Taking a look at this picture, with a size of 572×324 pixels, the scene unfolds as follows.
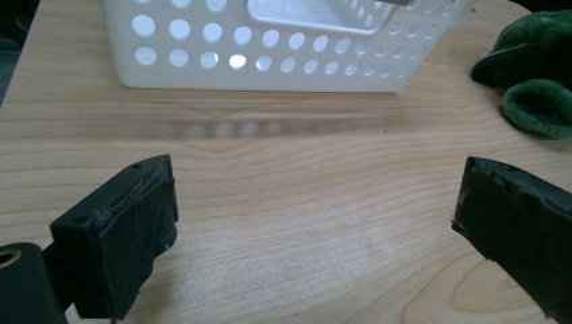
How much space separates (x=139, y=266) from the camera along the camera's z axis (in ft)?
0.232

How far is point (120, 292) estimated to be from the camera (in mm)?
63

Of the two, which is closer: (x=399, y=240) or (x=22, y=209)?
(x=22, y=209)

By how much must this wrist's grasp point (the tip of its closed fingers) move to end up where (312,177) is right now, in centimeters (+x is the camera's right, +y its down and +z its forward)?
(0.4, 0.0, 3.6)

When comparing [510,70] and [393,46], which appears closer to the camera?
[393,46]

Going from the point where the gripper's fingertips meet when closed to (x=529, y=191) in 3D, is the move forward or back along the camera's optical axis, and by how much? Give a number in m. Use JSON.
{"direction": "back", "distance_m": 0.046}

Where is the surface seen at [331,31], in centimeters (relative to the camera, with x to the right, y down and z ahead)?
(2.4, -7.1, 15.9)

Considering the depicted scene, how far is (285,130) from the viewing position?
0.543 feet

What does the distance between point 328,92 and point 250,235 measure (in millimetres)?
121

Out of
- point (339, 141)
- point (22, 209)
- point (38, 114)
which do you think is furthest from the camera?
point (339, 141)

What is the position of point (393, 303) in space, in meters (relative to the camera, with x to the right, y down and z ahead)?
(0.044, 0.058, 0.119)

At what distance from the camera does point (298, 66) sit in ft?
0.569

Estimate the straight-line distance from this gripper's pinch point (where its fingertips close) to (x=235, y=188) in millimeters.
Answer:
38

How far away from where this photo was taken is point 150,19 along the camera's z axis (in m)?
0.127

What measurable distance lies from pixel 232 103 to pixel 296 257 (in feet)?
0.305

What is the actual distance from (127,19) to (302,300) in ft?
0.449

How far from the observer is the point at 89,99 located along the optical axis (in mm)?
141

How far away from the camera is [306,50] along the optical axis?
16.5 cm

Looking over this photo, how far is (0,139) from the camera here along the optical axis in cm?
11.7

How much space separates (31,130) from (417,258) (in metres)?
0.179

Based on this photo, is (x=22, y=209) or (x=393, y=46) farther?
(x=393, y=46)

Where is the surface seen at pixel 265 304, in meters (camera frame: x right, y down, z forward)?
(-0.008, 0.052, 0.106)

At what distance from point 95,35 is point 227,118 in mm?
98

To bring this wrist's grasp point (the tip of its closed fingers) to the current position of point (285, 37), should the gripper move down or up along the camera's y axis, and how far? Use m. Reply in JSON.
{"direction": "up", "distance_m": 0.073}

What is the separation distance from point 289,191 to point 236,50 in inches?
3.06

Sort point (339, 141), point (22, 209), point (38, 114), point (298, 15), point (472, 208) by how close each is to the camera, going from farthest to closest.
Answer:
1. point (298, 15)
2. point (339, 141)
3. point (38, 114)
4. point (22, 209)
5. point (472, 208)

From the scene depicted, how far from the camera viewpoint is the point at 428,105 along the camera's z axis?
232 mm
